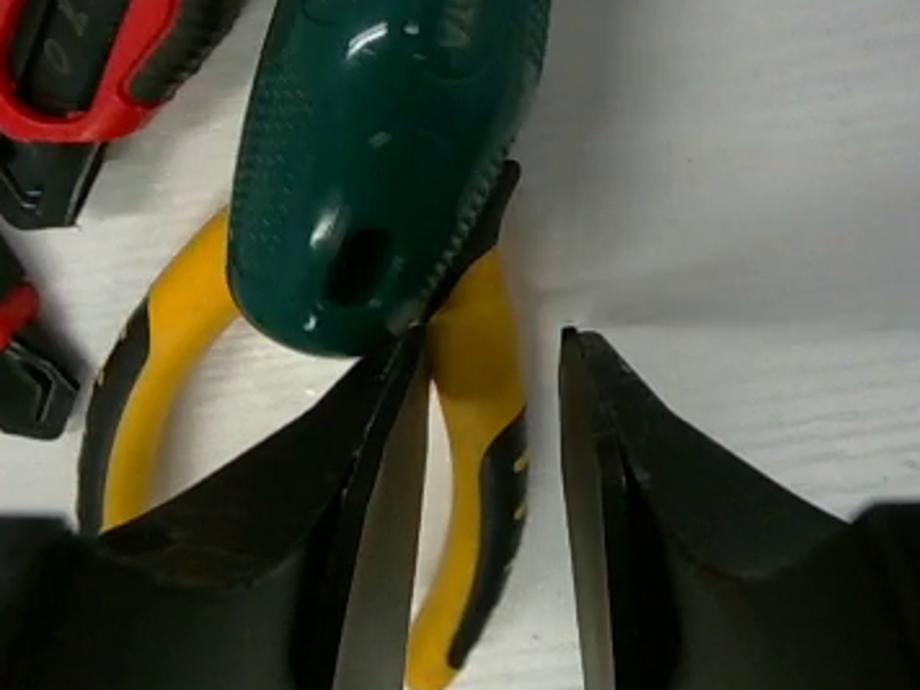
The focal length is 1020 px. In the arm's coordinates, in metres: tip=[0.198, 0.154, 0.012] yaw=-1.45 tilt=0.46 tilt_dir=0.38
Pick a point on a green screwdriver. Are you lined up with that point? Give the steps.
Green screwdriver: pixel (425, 34)
Going straight down, the gripper lands at: (492, 352)
Error right in the picture ≈ -0.004 m
Error up in the picture ≈ 0.052 m
Picture right, in the arm's axes = (cos(yaw), sin(yaw)) = (cos(-1.45), sin(-1.45)) = (0.121, -0.993)
Picture up, in the arm's axes = (-sin(yaw), cos(yaw)) = (0.993, 0.121)
Move = error right × picture right + error up × picture up = -0.004 × (0.121, -0.993) + 0.052 × (0.993, 0.121) = (0.051, 0.010) m
Target = tip + move = (0.198, 0.154) + (0.051, 0.010) = (0.249, 0.164) m
Length of the move = √(0.051² + 0.010²) = 0.052 m
Lined up (within 0.02 m)? 0.052 ≥ 0.02, so no
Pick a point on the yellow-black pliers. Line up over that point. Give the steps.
Yellow-black pliers: pixel (479, 461)
Going straight down, the gripper lands at: (492, 352)
Error right in the picture ≈ -0.002 m
Error up in the picture ≈ -0.019 m
Picture right, in the arm's axes = (cos(yaw), sin(yaw)) = (cos(-1.45), sin(-1.45)) = (0.121, -0.993)
Picture up, in the arm's axes = (-sin(yaw), cos(yaw)) = (0.993, 0.121)
Move = error right × picture right + error up × picture up = -0.002 × (0.121, -0.993) + (-0.019) × (0.993, 0.121) = (-0.019, 0.000) m
Target = tip + move = (0.198, 0.154) + (-0.019, 0.000) = (0.179, 0.154) m
Length of the move = √((-0.019)² + 0.000²) = 0.019 m
Lined up before the move (within 0.02 m)? 0.019 < 0.02, so yes
